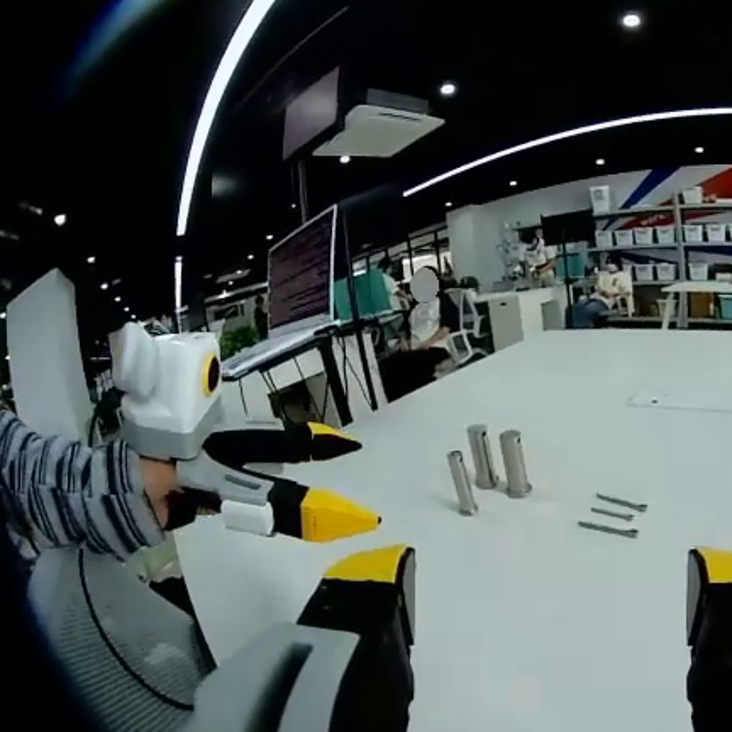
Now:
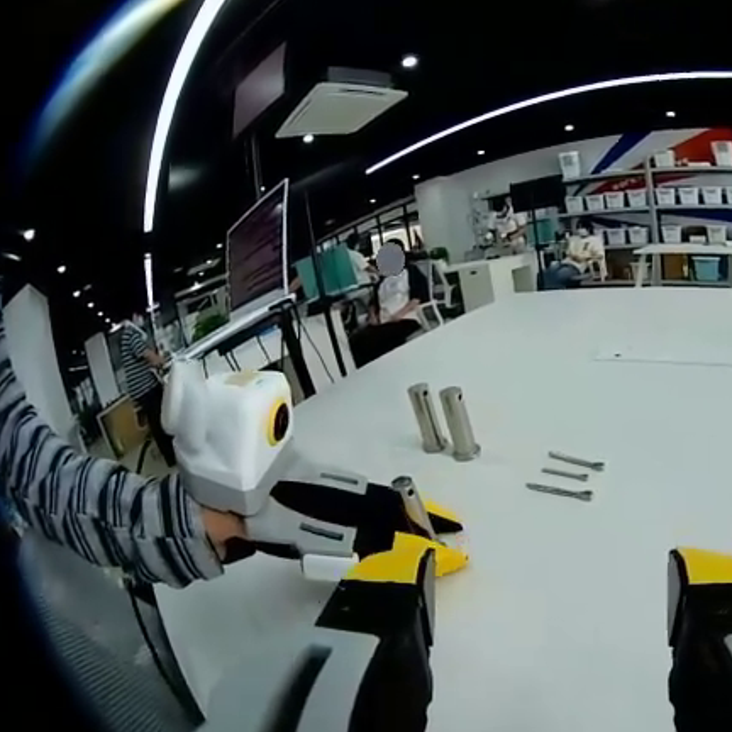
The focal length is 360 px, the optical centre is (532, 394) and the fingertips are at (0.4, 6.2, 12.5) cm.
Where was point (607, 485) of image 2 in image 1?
[649, 524]
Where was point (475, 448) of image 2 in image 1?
[527, 486]
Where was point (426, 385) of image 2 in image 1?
[484, 426]
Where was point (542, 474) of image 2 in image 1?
[592, 513]
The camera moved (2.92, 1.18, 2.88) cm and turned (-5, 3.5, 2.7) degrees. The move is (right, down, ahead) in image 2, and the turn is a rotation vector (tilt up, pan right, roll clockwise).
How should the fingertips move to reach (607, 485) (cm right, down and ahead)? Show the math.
Match in image 1: (649, 524)
Lens distortion: too large to triangulate
Estimated depth ≈ 25.7 cm
Right of the camera ≈ 5.5 cm
Down from the camera ≈ 6.8 cm
Offset = (right, down, depth) - fingertips = (5.5, 6.8, 25.7) - (0.4, 6.2, 12.5) = (5.1, 0.6, 13.2) cm
Between the fingers? no
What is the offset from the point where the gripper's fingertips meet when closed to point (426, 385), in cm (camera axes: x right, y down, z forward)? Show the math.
Match in image 1: (484, 426)
Lens distortion: too large to triangulate
Estimated depth ≈ 32.0 cm
Right of the camera ≈ -9.8 cm
Down from the camera ≈ -0.8 cm
Offset = (right, down, depth) - fingertips = (-9.8, -0.8, 32.0) - (0.4, 6.2, 12.5) = (-10.2, -7.0, 19.5) cm
Between the fingers? no
